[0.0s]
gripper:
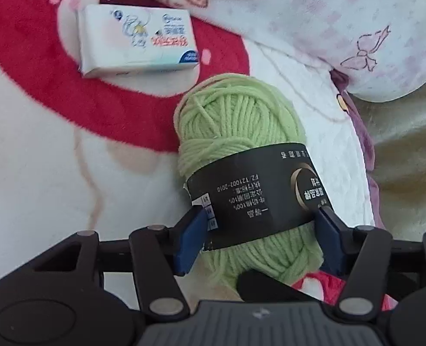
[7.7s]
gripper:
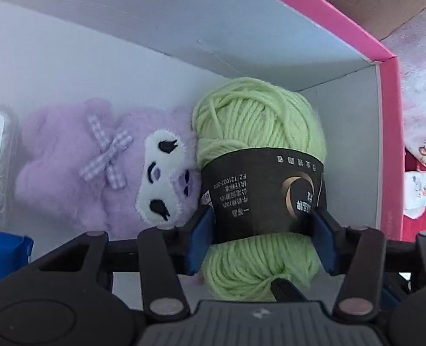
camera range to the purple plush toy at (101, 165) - 0.144 m.
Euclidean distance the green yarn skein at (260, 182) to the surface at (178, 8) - 0.094 m.
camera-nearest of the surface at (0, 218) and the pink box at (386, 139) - The surface at (0, 218).
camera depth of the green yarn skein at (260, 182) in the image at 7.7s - 0.133 m.
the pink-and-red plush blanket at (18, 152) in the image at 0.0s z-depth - 0.142 m.
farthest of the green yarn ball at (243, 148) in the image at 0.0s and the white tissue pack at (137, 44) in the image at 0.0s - The white tissue pack.
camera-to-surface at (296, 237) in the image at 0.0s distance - 0.140 m.
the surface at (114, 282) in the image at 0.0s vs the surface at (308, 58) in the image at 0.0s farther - The surface at (308, 58) in the image at 0.0s.
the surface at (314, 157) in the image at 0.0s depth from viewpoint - 0.295 m.
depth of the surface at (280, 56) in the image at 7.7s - 0.176 m.
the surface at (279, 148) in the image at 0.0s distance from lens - 0.143 m.
